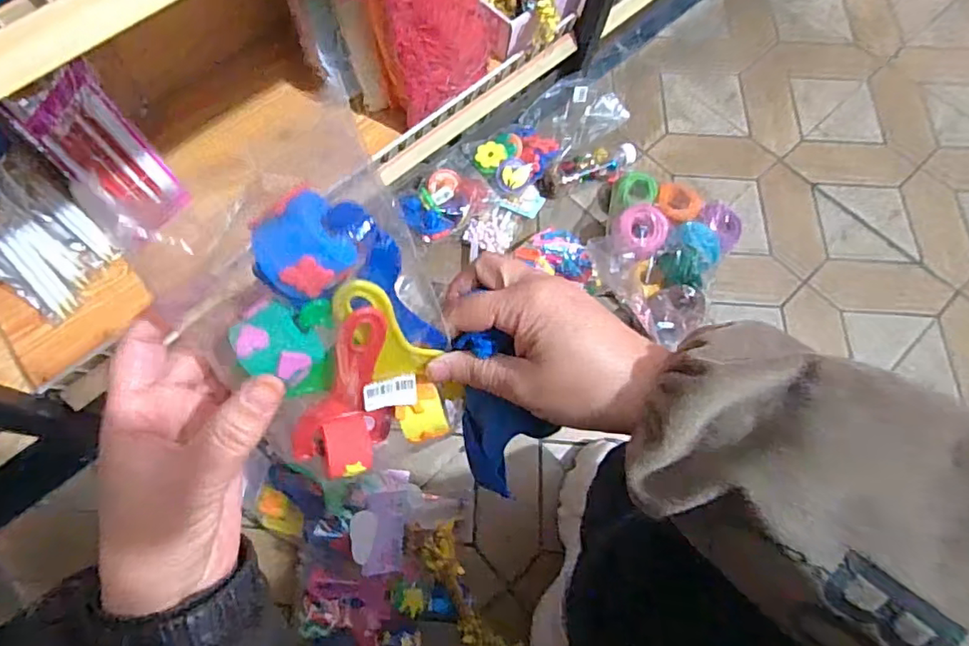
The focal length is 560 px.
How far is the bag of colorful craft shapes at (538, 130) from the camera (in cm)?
87.0
